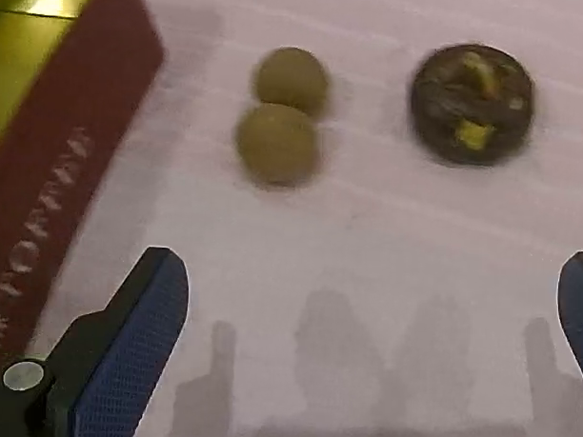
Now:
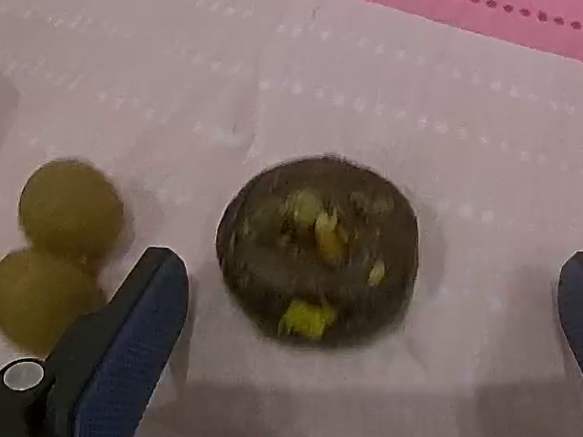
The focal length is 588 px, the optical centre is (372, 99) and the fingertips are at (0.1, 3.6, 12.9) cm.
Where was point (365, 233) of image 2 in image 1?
[508, 81]
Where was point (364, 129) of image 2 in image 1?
[489, 37]
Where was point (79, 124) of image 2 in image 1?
[277, 36]
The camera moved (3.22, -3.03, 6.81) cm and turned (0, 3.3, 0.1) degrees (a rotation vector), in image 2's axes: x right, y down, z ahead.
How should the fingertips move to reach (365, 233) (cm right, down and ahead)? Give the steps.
Same point in image 1: (508, 81)
Lens distortion: small
Without the rotation = (508, 81) rotated by (0, -3.3, -0.1) degrees = (473, 81)
Disparity in y = 81 − 233 = -152 px
Pixels from centre = 81 − 99 = -18 px
Depth = (focal length × move down − pixels from centre × move ahead) ÷ disparity = (588 × (-3.03) − (-18) × 6.81) ÷ (-152) = (-1781.64 − (-122.58)) ÷ (-152) = -1659.06 ÷ (-152) = 10.9 cm
Right of the camera = (x − centre x) × depth ÷ focal length = (365 − 372) × 10.9 ÷ 588 = -0.1 cm
Down from the camera = (y − centre y) × depth ÷ focal length = (233 − 99) × 10.9 ÷ 588 = 2.5 cm
From the fingertips = (right, down, depth) − fingertips = (-0.1, 2.5, 10.9) − (0.1, 3.6, 12.9) = (-0.2, -1.1, -2.0) cm
Between the fingers? maybe
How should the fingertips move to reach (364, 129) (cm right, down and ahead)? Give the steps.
Same point in image 1: (489, 37)
Lens distortion: small
Without the rotation = (489, 37) rotated by (0, -3.3, -0.1) degrees = (454, 37)
Disparity in y = 37 − 129 = -92 px
Pixels from centre = 37 − 99 = -62 px
Depth = (focal length × move down − pixels from centre × move ahead) ÷ disparity = (588 × (-3.03) − (-62) × 6.81) ÷ (-92) = (-1781.64 − (-422.22)) ÷ (-92) = -1359.42 ÷ (-92) = 14.8 cm
Right of the camera = (x − centre x) × depth ÷ focal length = (364 − 372) × 14.8 ÷ 588 = -0.2 cm
Down from the camera = (y − centre y) × depth ÷ focal length = (129 − 99) × 14.8 ÷ 588 = 0.8 cm
From the fingertips = (right, down, depth) − fingertips = (-0.2, 0.8, 14.8) − (0.1, 3.6, 12.9) = (-0.3, -2.8, 1.9) cm
Between the fingers? no
